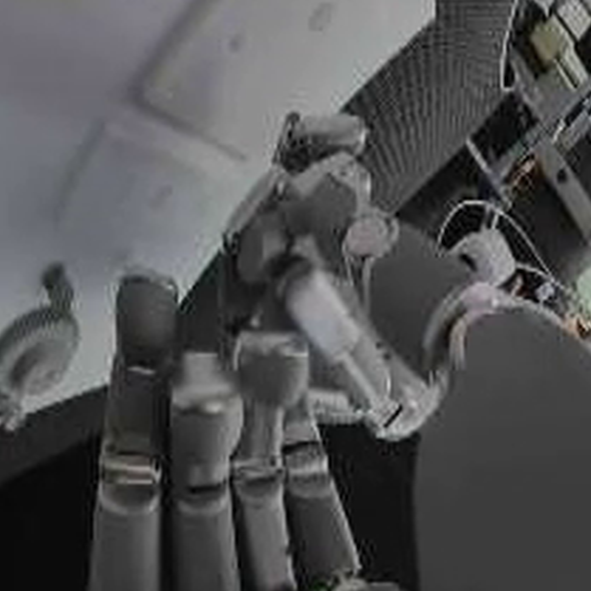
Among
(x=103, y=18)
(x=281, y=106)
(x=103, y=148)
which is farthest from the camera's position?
(x=281, y=106)

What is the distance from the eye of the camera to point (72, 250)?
0.198m

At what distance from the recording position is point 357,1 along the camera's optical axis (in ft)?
0.658

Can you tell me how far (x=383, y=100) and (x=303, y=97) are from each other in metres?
0.122

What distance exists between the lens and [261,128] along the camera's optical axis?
24.5 centimetres

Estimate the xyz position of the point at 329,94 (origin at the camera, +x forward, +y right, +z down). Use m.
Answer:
(0.265, 0.021, -0.116)

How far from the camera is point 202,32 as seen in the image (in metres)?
0.155

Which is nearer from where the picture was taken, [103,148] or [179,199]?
[103,148]

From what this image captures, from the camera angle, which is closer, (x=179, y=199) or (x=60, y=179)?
(x=60, y=179)

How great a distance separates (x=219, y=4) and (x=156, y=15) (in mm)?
28

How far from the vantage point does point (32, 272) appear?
18.5 cm

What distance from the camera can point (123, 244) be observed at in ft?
0.764

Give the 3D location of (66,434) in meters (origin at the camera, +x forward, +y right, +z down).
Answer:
(0.375, -0.255, 0.110)

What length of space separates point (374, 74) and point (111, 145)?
205mm

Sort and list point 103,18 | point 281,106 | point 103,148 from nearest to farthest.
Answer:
point 103,18, point 103,148, point 281,106

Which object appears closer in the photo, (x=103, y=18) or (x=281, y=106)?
(x=103, y=18)

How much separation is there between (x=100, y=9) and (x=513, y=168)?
59.68 inches

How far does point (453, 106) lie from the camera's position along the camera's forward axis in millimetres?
464

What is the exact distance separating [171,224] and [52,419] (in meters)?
0.208

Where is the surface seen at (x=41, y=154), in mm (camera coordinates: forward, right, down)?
(141, -106, -49)

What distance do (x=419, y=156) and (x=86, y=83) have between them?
513mm

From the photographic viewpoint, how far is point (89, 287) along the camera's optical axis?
0.236m

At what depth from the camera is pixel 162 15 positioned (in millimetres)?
136
